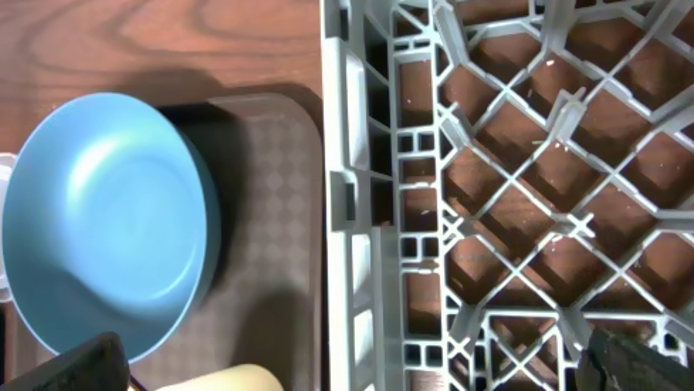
Is the dish at 109,218 on the left or right of the gripper as seen in the photo? Answer: left
how far is the dish at 109,218 in front of gripper along the direction its pointing
I need it in inches. Answer: approx. 11 inches
